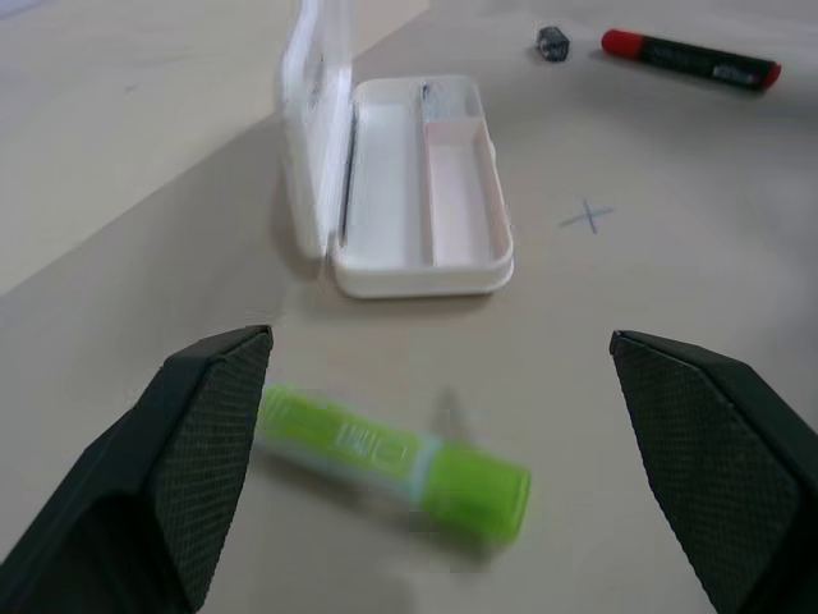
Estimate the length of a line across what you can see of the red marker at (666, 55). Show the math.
Real size ≈ 13.1 cm
Edges: (602, 42), (777, 78)
Size in the image = √((777 − 602)² + (78 − 42)²) = 179 px
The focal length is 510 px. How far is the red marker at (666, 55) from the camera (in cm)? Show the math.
Distance from the camera = focal length × real size ÷ size in the image = 510 × 13.1 ÷ 179 = 37.3 cm
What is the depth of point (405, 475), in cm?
16.9
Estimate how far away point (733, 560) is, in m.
0.07
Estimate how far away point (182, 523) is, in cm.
6.3
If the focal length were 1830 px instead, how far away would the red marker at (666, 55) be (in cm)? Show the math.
Distance from the camera = focal length × real size ÷ size in the image = 1830 × 13.1 ÷ 179 = 133.9 cm
